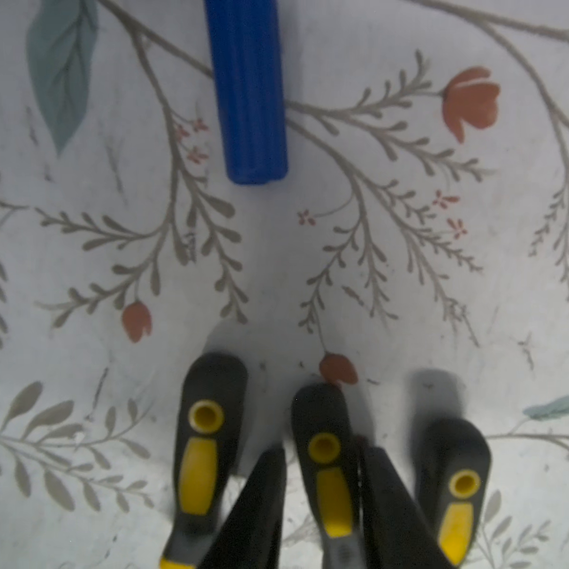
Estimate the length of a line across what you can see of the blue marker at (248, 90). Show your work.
True size: about 1.4 cm
Edges: (216, 93), (283, 88)
Size in the image = sqrt((283 - 216)^2 + (93 - 88)^2) = 67 px
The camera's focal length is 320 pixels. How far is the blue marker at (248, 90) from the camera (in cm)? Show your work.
Distance from the camera = focal length * true size / size in the image = 320 * 1.4 / 67 = 6.7 cm
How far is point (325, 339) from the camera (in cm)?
8.9
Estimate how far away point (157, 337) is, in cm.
8.6
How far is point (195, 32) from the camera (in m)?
0.07
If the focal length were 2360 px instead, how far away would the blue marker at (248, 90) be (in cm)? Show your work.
Distance from the camera = focal length * true size / size in the image = 2360 * 1.4 / 67 = 49.3 cm
